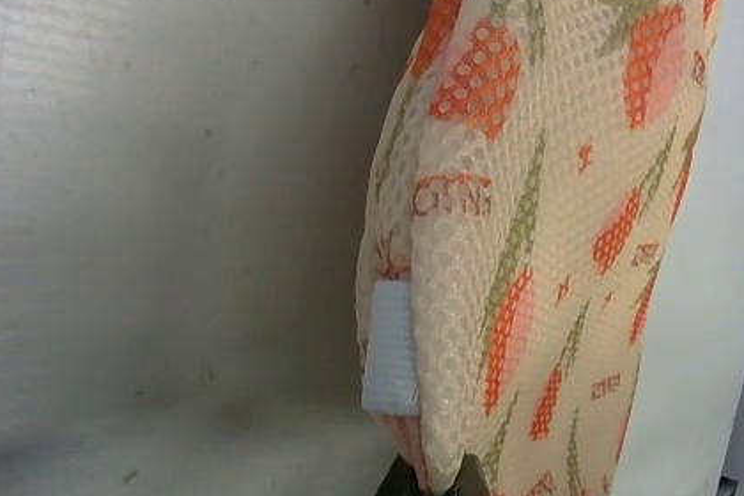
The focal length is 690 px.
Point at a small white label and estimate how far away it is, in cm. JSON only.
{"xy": [392, 346], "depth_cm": 12.9}
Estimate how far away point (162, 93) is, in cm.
13.8
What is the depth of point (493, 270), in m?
0.144
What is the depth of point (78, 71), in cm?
12.5
